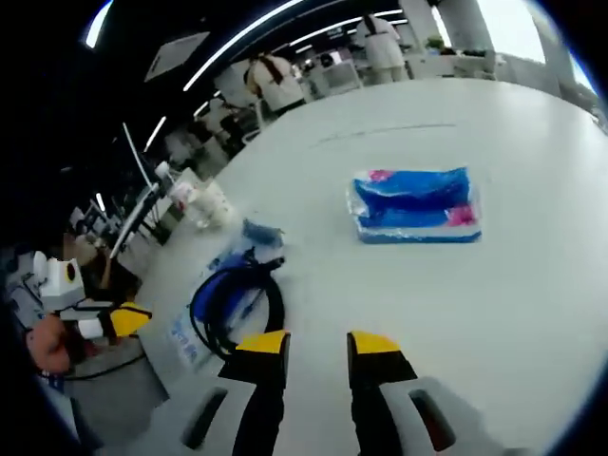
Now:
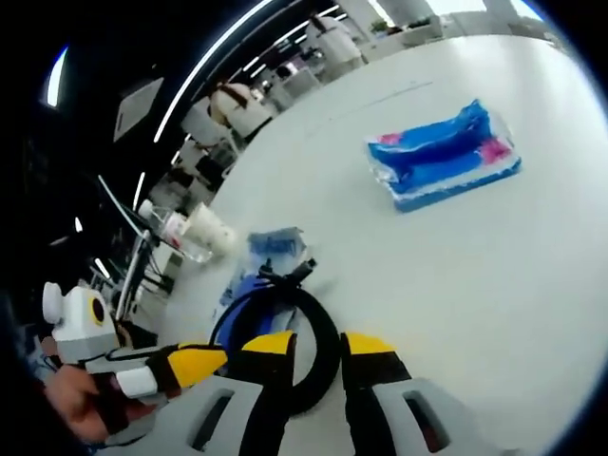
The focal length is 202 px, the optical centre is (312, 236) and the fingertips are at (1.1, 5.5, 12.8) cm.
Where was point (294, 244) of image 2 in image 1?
[275, 241]
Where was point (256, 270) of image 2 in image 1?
[242, 251]
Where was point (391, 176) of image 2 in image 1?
[364, 211]
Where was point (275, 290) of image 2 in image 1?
[251, 271]
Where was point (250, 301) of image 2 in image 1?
[231, 275]
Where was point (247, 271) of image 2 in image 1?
[235, 249]
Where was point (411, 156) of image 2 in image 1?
[387, 199]
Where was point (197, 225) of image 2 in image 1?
[203, 198]
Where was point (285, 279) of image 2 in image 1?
[261, 266]
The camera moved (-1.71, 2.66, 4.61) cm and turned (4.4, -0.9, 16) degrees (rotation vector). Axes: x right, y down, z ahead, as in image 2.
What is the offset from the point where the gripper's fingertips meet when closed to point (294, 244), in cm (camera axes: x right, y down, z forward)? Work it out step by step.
Match in image 1: (275, 241)
Lens distortion: small
With the camera's turn undone = (275, 241) rotated by (-4.4, 0.9, -16) degrees = (283, 266)
Disparity in y = 266 - 244 = 22 px
Pixels from centre = 266 - 236 = 30 px
Depth = (focal length · move down - pixels from centre · move ahead) / disparity = (202 · 2.66 - 30 · 4.61) / 22 = (537.32 - 138.3) / 22 = 399.02 / 22 = 18.1 cm
Right of the camera = (x - centre x) · depth / focal length = (294 - 312) · 18.1 / 202 = -1.6 cm
Down from the camera = (y - centre y) · depth / focal length = (244 - 236) · 18.1 / 202 = 0.7 cm
From the fingertips = (right, down, depth) - fingertips = (-1.6, 0.7, 18.1) - (1.1, 5.5, 12.8) = (-2.7, -4.8, 5.3) cm
If I closed now, would that point be between the fingertips? no
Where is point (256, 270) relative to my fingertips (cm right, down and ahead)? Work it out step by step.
Match in image 1: (242, 251)
Lens distortion: small
With the camera's turn undone = (242, 251) rotated by (-4.4, 0.9, -16) degrees = (254, 285)
Disparity in y = 285 - 270 = 15 px
Pixels from centre = 285 - 236 = 49 px
Depth = (focal length · move down - pixels from centre · move ahead) / disparity = (202 · 2.66 - 49 · 4.61) / 15 = (537.32 - 225.89) / 15 = 311.43 / 15 = 20.8 cm
Right of the camera ≈ -6.0 cm
Down from the camera ≈ 3.6 cm
From the fingertips = (right, down, depth) - fingertips = (-6.0, 3.6, 20.8) - (1.1, 5.5, 12.8) = (-7.1, -1.9, 8.0) cm
If I closed now, would that point be between the fingertips? no
